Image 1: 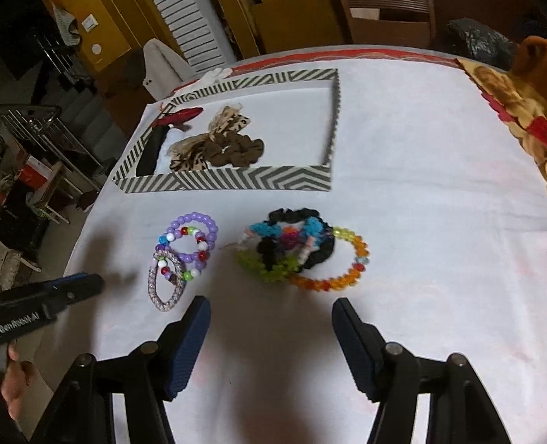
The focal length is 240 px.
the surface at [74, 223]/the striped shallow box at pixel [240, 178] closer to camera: The striped shallow box at pixel [240, 178]
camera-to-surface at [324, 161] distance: 250 mm
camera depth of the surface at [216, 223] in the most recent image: 248 mm
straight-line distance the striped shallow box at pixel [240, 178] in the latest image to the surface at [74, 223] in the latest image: 2602 mm
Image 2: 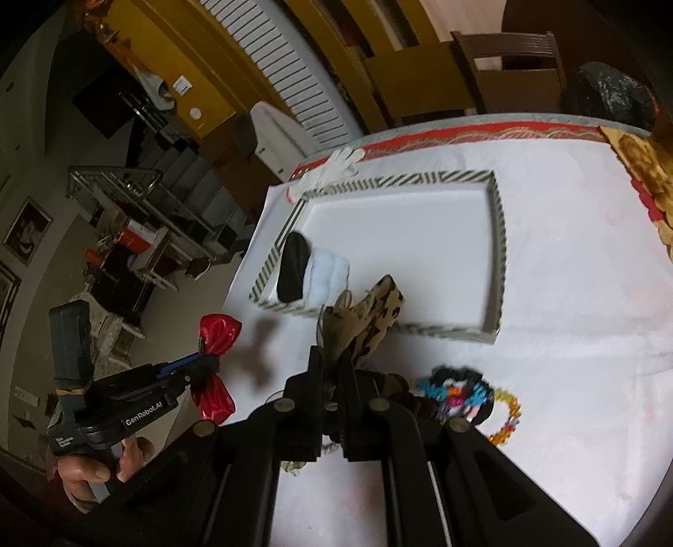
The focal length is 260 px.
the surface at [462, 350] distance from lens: 222 mm
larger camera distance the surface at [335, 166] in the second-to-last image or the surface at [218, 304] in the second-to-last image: The surface at [335, 166] in the second-to-last image
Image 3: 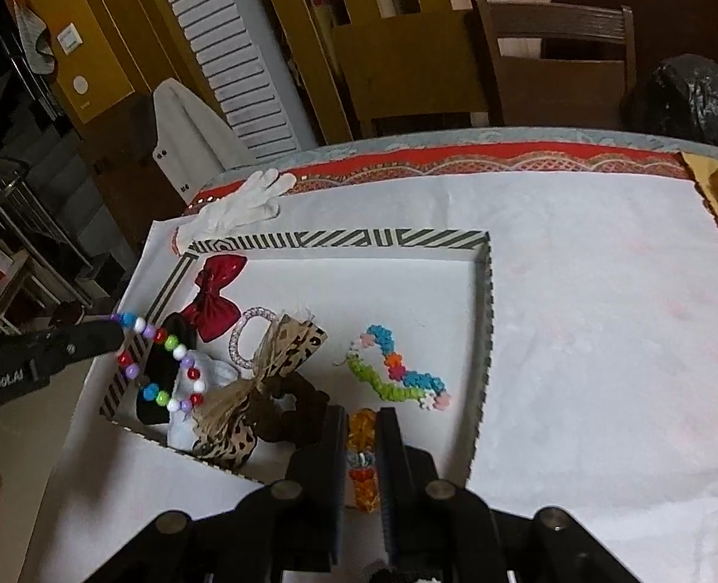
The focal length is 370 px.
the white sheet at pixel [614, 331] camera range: 245 mm
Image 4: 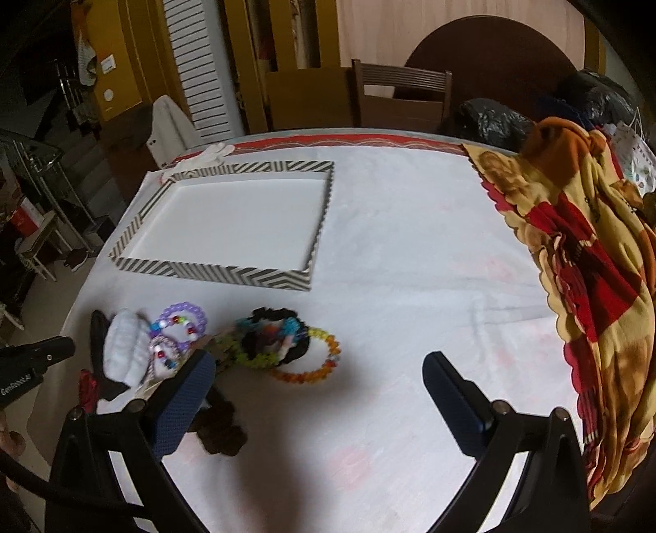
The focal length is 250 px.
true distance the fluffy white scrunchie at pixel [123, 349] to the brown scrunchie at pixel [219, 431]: 129 mm
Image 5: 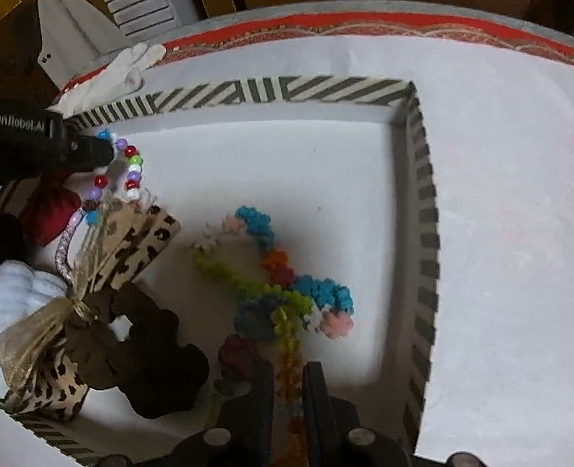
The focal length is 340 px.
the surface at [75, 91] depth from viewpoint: 339 mm
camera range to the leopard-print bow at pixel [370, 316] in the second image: 135 mm
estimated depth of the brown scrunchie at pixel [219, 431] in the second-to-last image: 173 mm
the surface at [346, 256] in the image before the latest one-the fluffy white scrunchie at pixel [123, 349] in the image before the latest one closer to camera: The fluffy white scrunchie at pixel [123, 349] in the image before the latest one
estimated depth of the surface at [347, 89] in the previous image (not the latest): 748 mm
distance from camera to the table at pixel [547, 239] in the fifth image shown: 151 mm
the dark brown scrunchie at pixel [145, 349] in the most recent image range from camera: 135 mm
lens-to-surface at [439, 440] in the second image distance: 63 mm
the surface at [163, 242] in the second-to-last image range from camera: 347 mm
